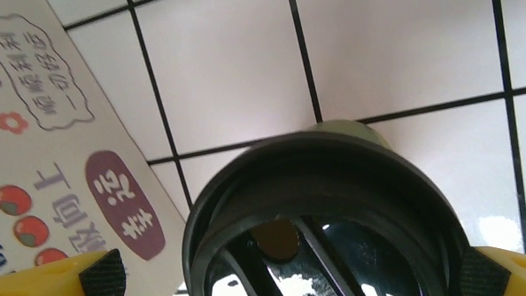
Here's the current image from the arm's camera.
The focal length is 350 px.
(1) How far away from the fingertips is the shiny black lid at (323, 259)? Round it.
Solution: It's 1 centimetre.
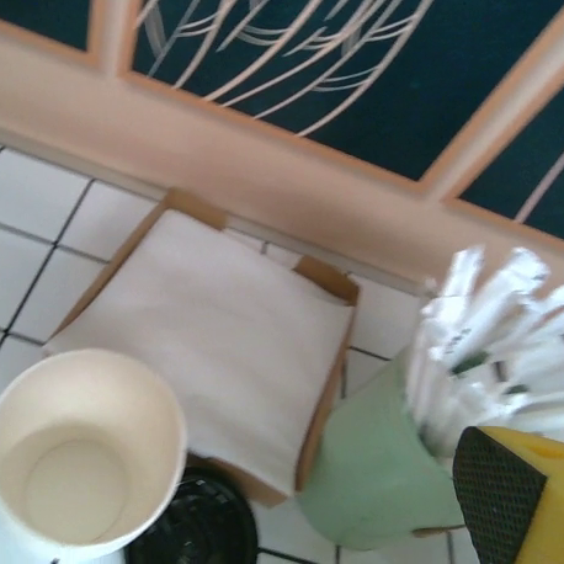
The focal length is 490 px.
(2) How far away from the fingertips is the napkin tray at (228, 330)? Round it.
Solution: It's 32 centimetres.
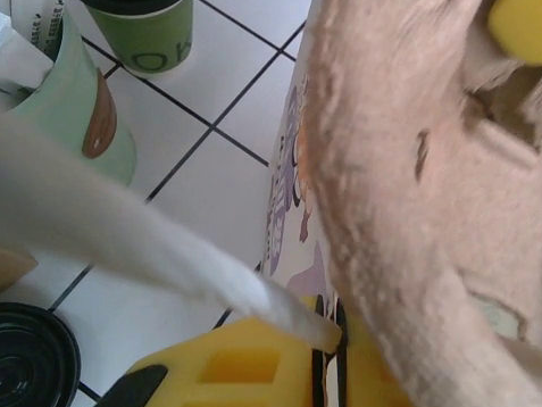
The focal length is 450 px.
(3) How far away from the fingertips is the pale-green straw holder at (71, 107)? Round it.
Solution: It's 20 centimetres.
